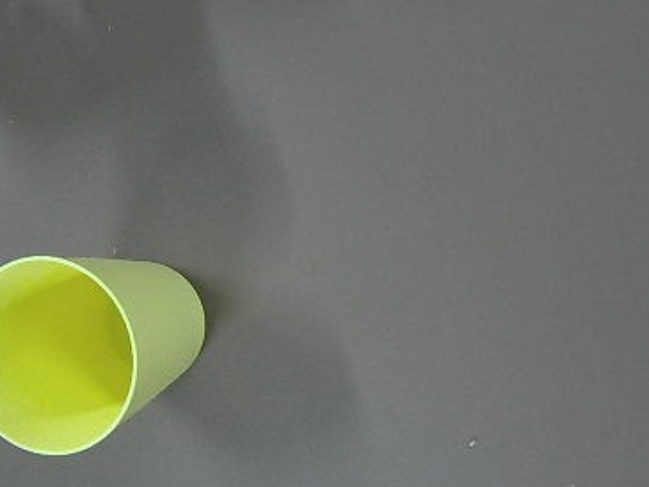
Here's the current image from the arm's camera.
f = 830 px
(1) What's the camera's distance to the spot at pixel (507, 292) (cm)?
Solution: 35.0 centimetres
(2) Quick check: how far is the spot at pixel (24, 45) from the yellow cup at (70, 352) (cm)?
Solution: 15.1 centimetres
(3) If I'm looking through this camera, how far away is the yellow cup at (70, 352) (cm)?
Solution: 38.3 centimetres
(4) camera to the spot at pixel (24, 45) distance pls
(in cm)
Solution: 41.1 centimetres
